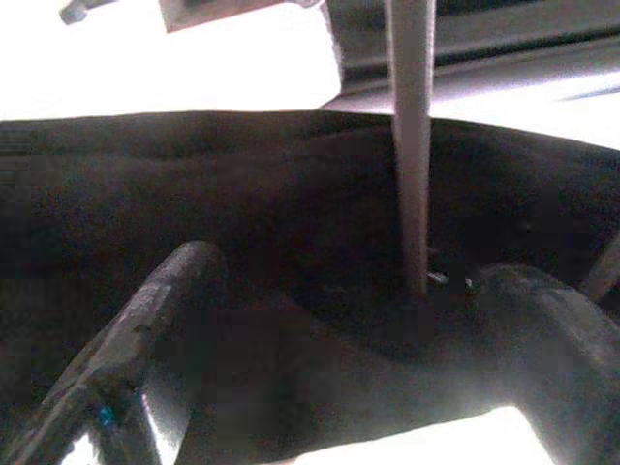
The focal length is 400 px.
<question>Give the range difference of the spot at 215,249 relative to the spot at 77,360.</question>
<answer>3.7cm</answer>
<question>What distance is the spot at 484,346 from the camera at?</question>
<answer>10.0cm</answer>
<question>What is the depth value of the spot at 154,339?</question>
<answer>6.2cm</answer>
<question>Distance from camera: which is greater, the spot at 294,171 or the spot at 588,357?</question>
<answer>the spot at 294,171</answer>
